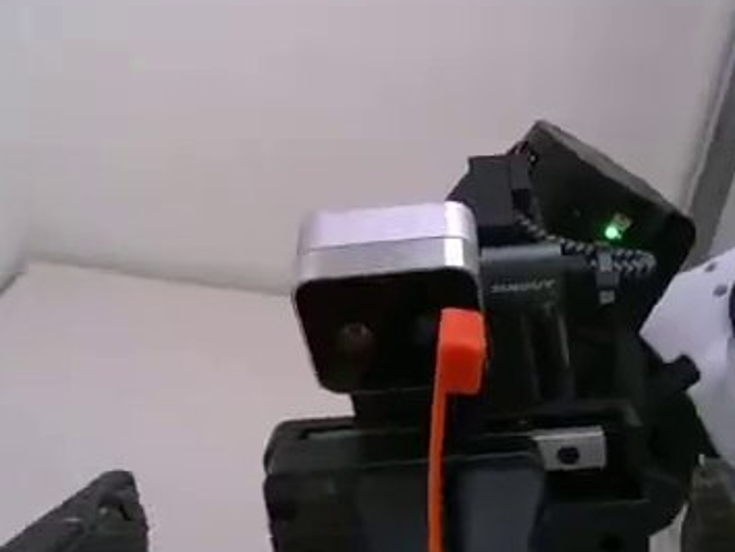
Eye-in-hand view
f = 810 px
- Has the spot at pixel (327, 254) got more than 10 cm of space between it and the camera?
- Yes
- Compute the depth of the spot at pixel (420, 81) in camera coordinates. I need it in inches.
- The camera is 35.0 in from the spot at pixel (420, 81).
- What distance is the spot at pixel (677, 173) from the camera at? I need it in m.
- The camera is 0.918 m from the spot at pixel (677, 173).
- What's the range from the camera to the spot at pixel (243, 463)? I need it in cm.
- About 75.3 cm from the camera.
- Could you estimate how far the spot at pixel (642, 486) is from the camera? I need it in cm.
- 21.9 cm.
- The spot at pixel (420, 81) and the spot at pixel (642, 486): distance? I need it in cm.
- Roughly 72.4 cm in a straight line.
